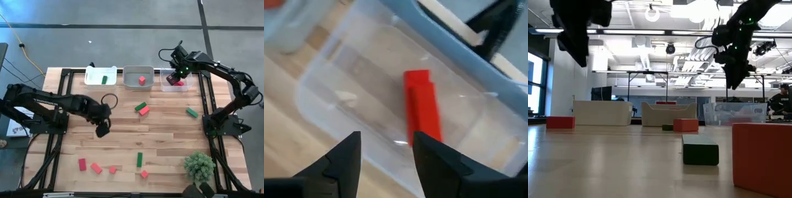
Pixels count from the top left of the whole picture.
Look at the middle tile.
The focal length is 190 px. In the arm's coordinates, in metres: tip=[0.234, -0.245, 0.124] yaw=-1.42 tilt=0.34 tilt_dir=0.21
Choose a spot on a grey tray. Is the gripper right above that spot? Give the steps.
Grey tray: at (273, 32)
Going straight down, the gripper lands at: (380, 118)
Gap right in the picture ≈ -0.092 m
Gap up in the picture ≈ 0.079 m
Picture right, in the arm's axes = (cos(yaw), sin(yaw)) = (cos(-1.42), sin(-1.42)) = (0.150, -0.989)
Picture up, in the arm's axes = (-sin(yaw), cos(yaw)) = (0.989, 0.150)
Move = gap right × picture right + gap up × picture up = -0.092 × (0.150, -0.989) + 0.079 × (0.989, 0.150) = (0.064, 0.103) m
Target = tip + move = (0.234, -0.245) + (0.064, 0.103) = (0.298, -0.142) m
Length of the move = √(0.064² + 0.103²) = 0.121 m
Lined up (within 0.02 m)? 0.121 ≥ 0.02, so no
